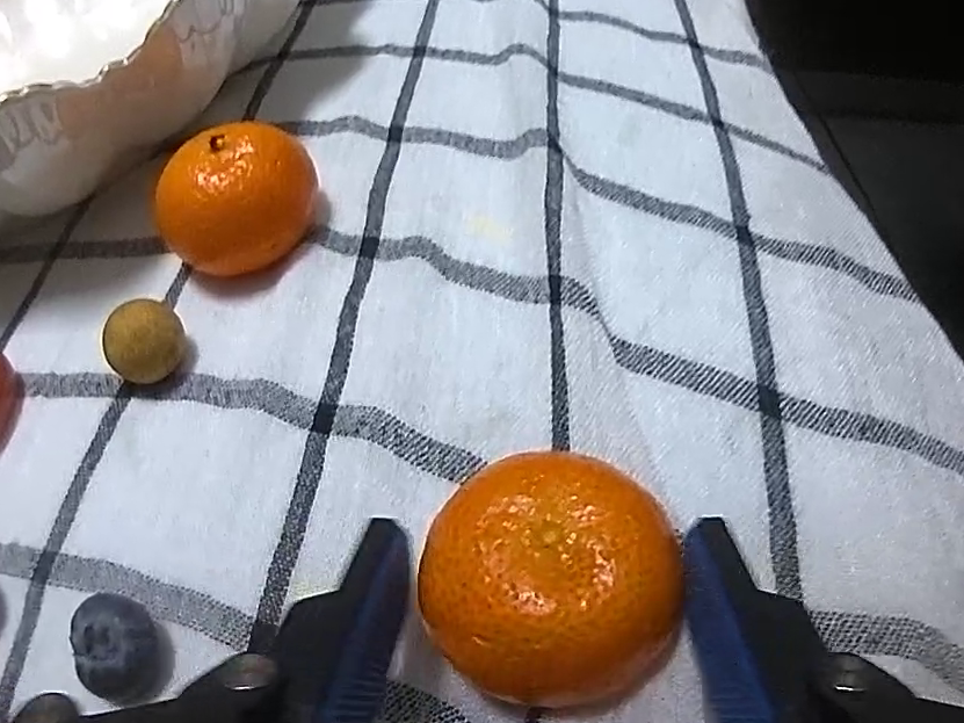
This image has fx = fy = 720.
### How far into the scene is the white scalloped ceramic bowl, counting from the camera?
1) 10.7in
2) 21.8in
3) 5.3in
1) 10.7in

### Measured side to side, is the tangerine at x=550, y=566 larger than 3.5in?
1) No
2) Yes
1) No

